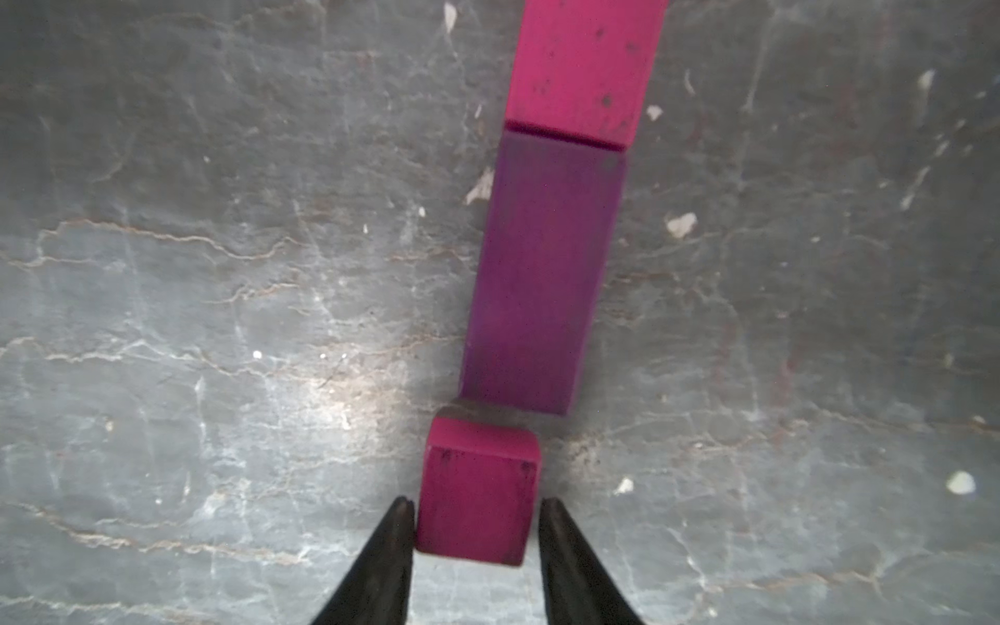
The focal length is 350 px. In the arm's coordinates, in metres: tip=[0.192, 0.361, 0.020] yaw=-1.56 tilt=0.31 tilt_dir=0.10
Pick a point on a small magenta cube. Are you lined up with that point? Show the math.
Small magenta cube: at (477, 499)
Spot straight below the gripper: (484, 512)
Gap right in the image ~ -0.001 m
Gap up in the image ~ 0.008 m
Image right, in the arm's axes = (cos(yaw), sin(yaw)) = (cos(-1.56), sin(-1.56)) = (0.011, -1.000)
Image up, in the arm's axes = (-sin(yaw), cos(yaw)) = (1.000, 0.011)
Move = gap right * image right + gap up * image up = -0.001 * (0.011, -1.000) + 0.008 * (1.000, 0.011) = (0.008, 0.001) m
New position = tip + move = (0.192, 0.361) + (0.008, 0.001) = (0.200, 0.362) m
Distance to move = sqrt(0.008**2 + 0.001**2) = 0.008 m
Lined up (within 0.02 m)? 0.008 < 0.02, so yes
